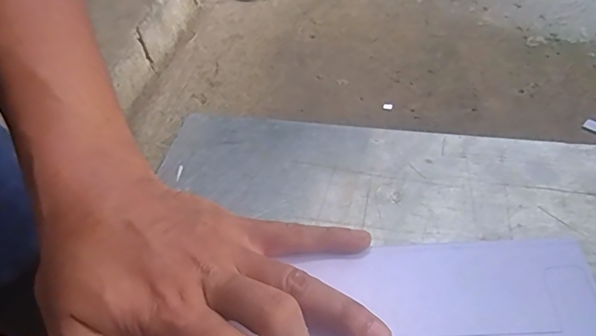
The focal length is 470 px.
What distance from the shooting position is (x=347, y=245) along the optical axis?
9.80 inches

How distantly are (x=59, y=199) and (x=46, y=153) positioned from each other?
0.97 inches

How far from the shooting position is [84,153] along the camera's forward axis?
0.807ft

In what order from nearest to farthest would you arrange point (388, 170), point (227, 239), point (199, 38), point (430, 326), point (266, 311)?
point (266, 311), point (430, 326), point (227, 239), point (388, 170), point (199, 38)

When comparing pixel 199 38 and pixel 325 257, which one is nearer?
pixel 325 257

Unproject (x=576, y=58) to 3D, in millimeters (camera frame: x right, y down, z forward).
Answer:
(964, -380, 1580)

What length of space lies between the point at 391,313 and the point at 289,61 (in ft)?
5.253

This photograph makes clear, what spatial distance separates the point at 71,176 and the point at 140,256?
0.055m

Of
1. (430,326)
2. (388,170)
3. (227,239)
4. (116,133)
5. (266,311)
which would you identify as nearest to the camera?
(266,311)

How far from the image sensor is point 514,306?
0.713 ft

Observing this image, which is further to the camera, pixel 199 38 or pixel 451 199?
pixel 199 38

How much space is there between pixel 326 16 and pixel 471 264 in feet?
6.085

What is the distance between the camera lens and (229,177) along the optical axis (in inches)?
12.09

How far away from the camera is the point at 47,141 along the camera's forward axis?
246 millimetres

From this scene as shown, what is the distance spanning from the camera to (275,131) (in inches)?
12.97

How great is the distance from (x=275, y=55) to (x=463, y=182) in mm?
1588

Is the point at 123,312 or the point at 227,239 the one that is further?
the point at 227,239

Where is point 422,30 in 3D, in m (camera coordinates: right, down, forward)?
(0.482, -0.525, 1.815)

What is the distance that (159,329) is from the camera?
0.198 meters

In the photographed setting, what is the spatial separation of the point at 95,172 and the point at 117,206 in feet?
0.071

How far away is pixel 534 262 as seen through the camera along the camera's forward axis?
232mm

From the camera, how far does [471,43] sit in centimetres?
171.7

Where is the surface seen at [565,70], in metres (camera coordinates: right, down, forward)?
(0.901, -0.328, 1.533)
